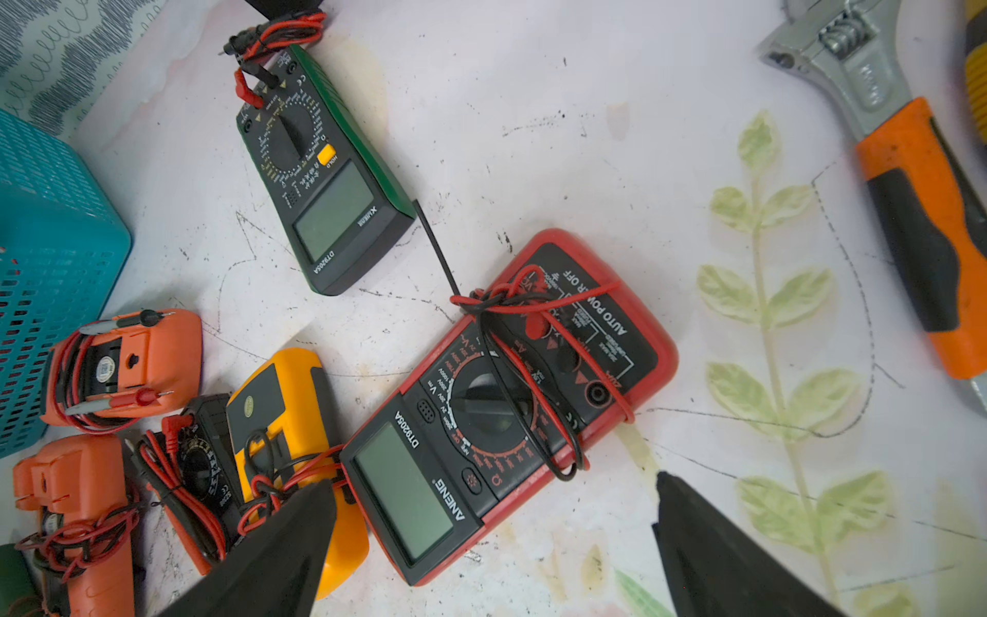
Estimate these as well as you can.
> Moving forward 5 centimetres along where it's aimed, does the hand stay short of the yellow multimeter at x=282, y=403?
[A] No
[B] Yes
[B] Yes
> In this wrist-cam shot, is the yellow multimeter at x=282, y=403 right of the fingers?
[A] Yes
[B] No
[B] No
